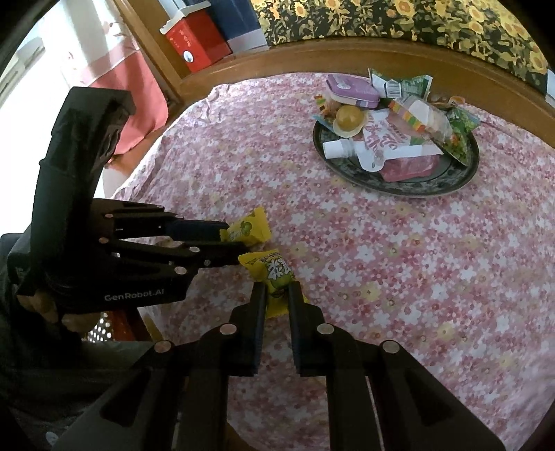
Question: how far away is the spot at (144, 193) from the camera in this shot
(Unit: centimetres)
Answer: 29.0cm

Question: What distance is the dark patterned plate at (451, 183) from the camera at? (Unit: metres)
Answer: 0.130m

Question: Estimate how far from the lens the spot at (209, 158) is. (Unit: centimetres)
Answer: 27.4cm

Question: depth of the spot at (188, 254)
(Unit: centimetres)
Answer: 12.1cm

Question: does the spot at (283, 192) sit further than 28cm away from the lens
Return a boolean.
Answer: false

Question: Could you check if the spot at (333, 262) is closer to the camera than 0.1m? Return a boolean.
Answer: false

